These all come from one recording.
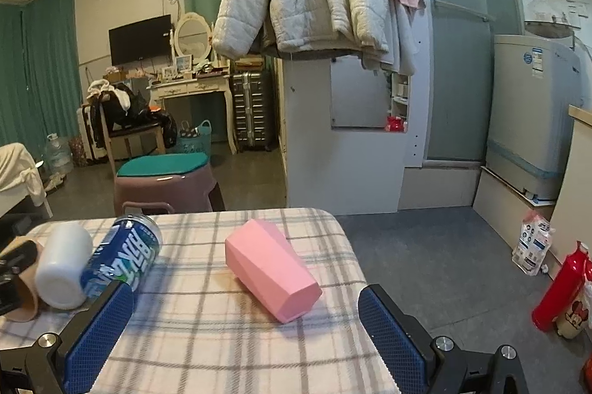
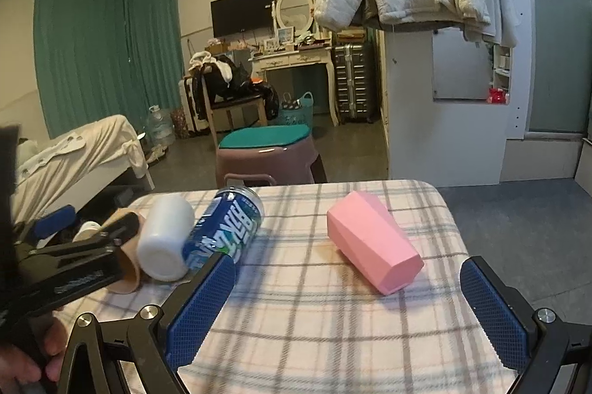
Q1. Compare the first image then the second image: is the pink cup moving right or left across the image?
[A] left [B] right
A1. [B] right

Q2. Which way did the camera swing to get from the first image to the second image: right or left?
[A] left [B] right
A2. [A] left

